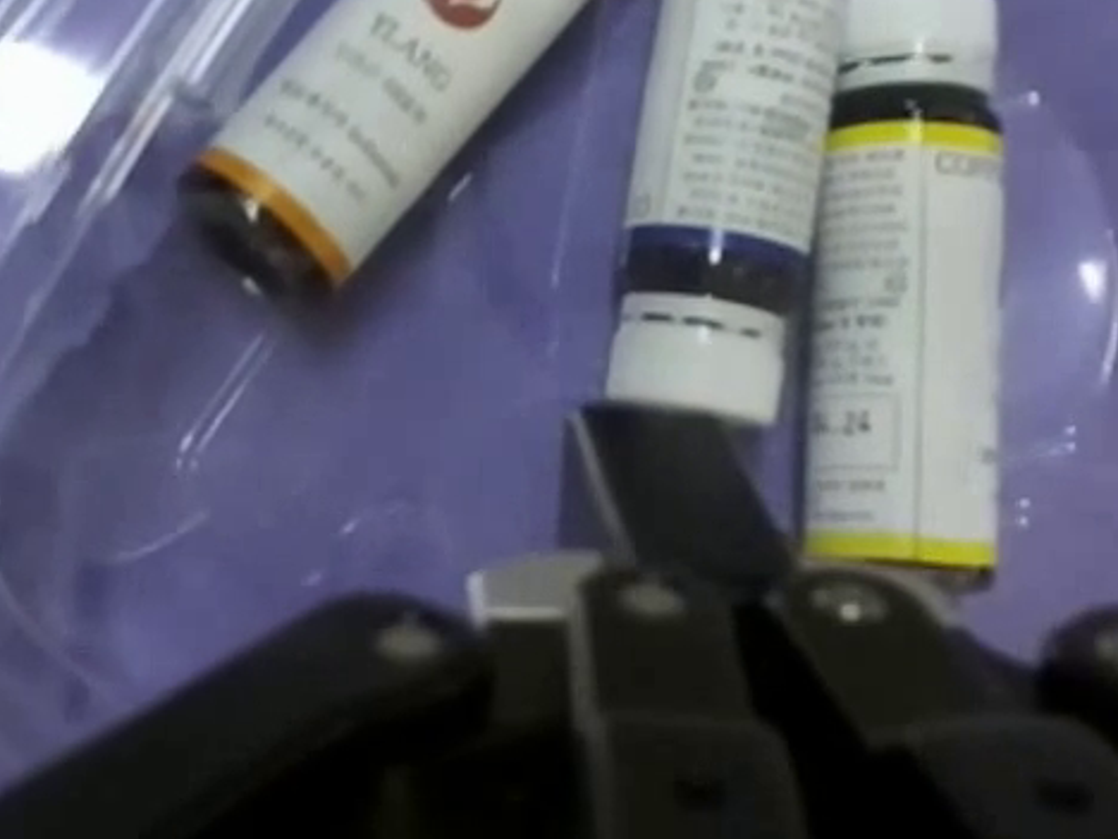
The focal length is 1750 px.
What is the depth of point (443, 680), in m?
0.117
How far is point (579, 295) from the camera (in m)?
0.236
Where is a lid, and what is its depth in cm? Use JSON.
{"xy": [918, 39], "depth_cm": 23.1}
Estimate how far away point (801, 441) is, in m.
0.240
